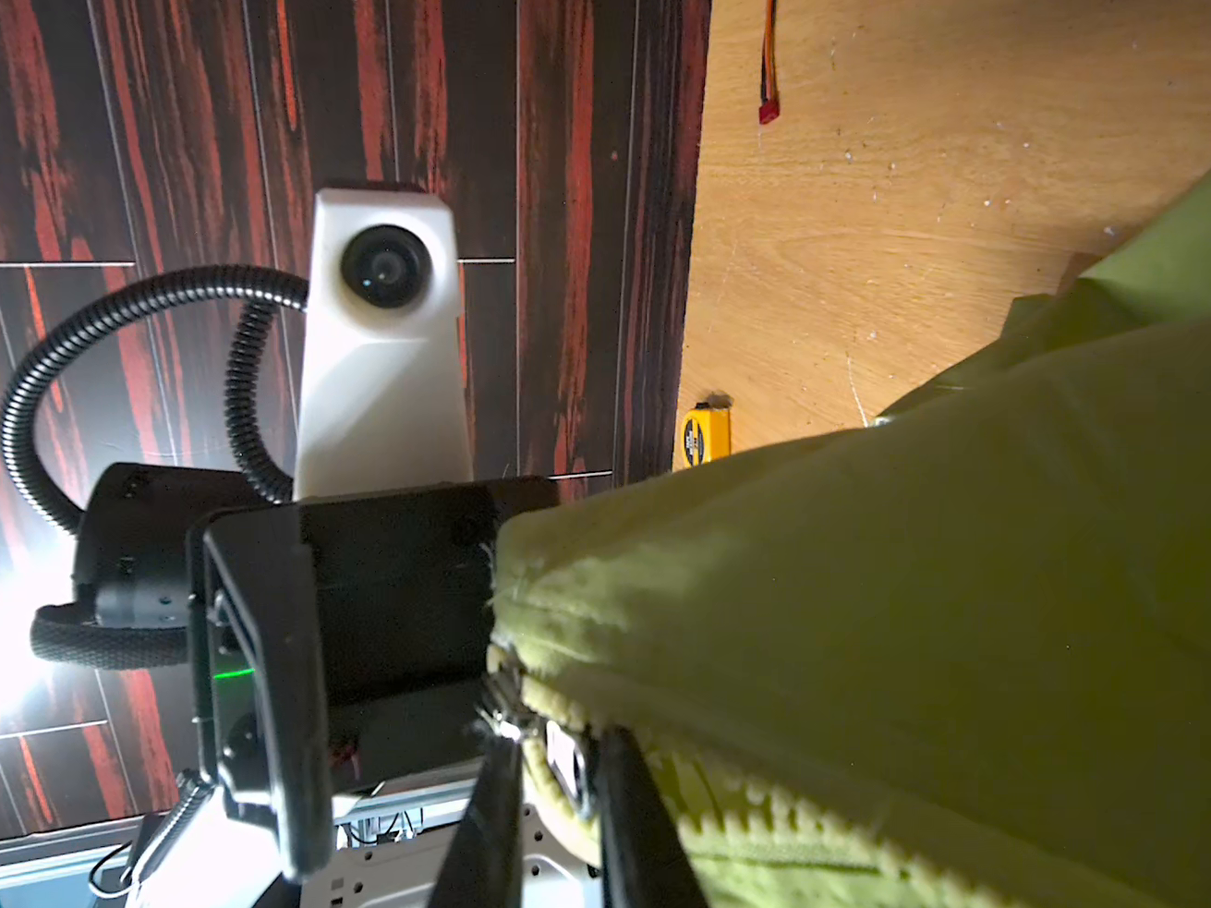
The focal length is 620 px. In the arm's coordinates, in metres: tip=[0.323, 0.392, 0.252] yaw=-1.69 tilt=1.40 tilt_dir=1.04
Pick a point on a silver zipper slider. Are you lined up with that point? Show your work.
Silver zipper slider: at (570, 769)
Where the gripper would land if it went straight down: (544, 764)
Error right in the picture: about 0.007 m
Error up in the picture: about 0.003 m
Picture right, in the arm's axes = (cos(yaw), sin(yaw)) = (cos(-1.69), sin(-1.69)) = (-0.119, -0.993)
Picture up, in the arm's axes = (-sin(yaw), cos(yaw)) = (0.993, -0.119)
Move = error right * picture right + error up * picture up = 0.007 * (-0.119, -0.993) + 0.003 * (0.993, -0.119) = (0.002, -0.007) m
New position = tip + move = (0.323, 0.392) + (0.002, -0.007) = (0.325, 0.385) m
Length of the move = sqrt(0.002^2 + (-0.007)^2) = 0.007 m
Lined up (within 0.02 m)? 0.007 < 0.02, so yes
